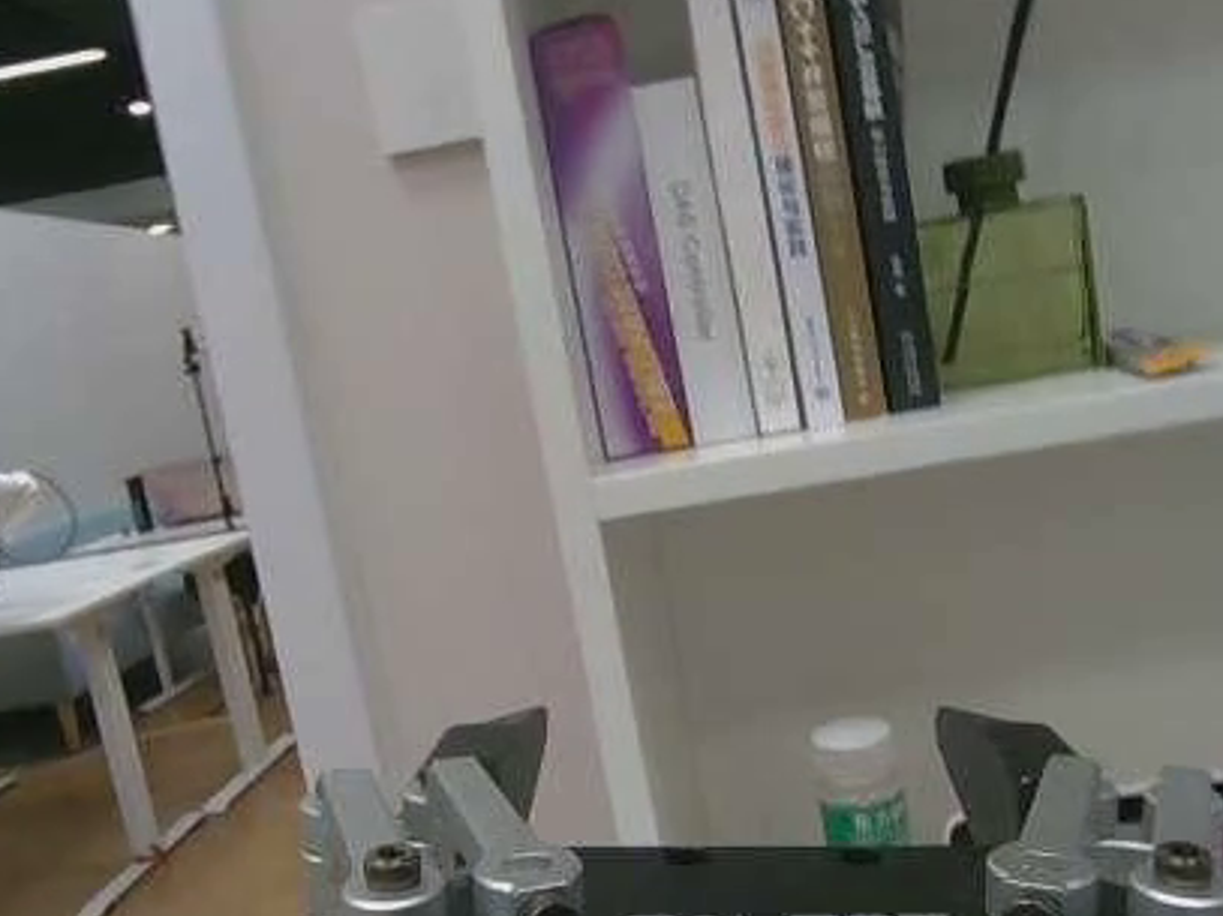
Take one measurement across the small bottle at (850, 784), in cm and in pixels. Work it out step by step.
Actual size ≈ 3.8 cm
Endpoints: (817, 789), (898, 778)
Apparent size = sqrt((898 - 817)^2 + (789 - 778)^2) = 82 px
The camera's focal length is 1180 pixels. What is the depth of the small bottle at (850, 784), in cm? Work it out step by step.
Distance = focal length * actual size / apparent size = 1180 * 3.8 / 82 = 54.7 cm
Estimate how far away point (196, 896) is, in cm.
278.0
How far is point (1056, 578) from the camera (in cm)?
75.1
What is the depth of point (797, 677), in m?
0.766
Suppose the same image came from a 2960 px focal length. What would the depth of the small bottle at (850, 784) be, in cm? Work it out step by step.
Distance = focal length * actual size / apparent size = 2960 * 3.8 / 82 = 137.2 cm
